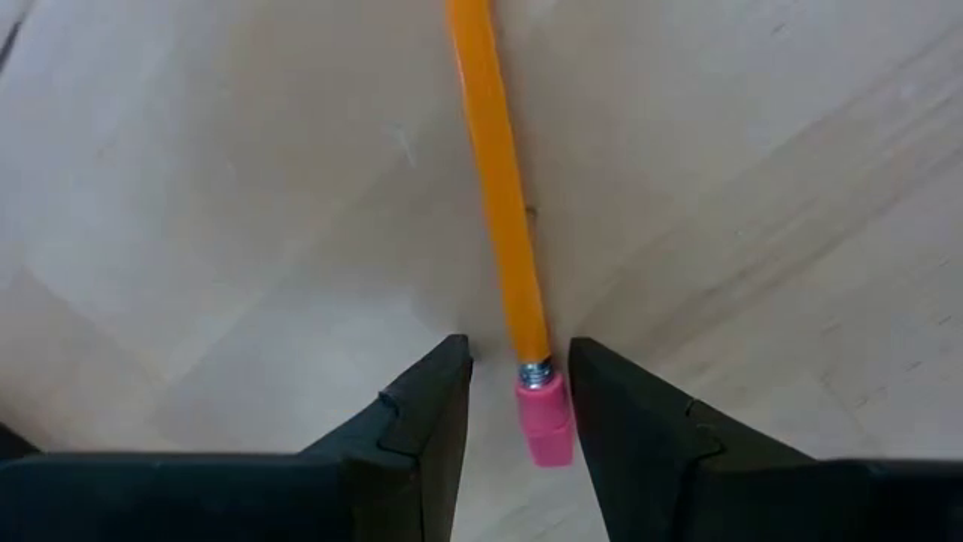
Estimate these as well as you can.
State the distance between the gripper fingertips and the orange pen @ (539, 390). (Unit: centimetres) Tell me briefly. The straight-line distance between the gripper tips and the orange pen @ (539, 390) is 1.5 cm.
